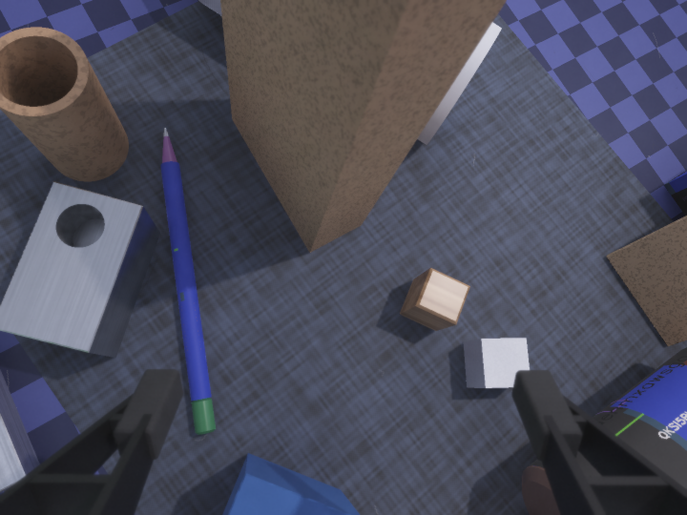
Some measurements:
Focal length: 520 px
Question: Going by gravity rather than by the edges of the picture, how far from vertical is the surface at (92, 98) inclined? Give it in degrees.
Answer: approximately 0 degrees

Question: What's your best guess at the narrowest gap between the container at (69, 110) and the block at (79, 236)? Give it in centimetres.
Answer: approximately 1.6 centimetres

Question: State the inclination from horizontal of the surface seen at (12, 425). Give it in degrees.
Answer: approximately 90 degrees

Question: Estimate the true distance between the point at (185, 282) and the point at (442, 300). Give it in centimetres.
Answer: approximately 11.9 centimetres

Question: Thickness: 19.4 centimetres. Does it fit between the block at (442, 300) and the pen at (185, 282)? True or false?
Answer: false

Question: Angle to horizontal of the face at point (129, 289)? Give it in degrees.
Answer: approximately 90 degrees

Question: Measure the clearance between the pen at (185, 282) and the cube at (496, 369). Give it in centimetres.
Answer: approximately 12.2 centimetres

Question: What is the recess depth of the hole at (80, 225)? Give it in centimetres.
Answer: approximately 2.0 centimetres

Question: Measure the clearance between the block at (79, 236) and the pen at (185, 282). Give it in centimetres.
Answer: approximately 0.5 centimetres

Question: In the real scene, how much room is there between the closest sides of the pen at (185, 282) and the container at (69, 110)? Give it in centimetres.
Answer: approximately 1.7 centimetres

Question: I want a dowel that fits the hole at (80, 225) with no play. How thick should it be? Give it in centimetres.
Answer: approximately 1.8 centimetres

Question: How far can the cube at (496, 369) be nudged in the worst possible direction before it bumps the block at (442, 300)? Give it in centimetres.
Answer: approximately 1.6 centimetres

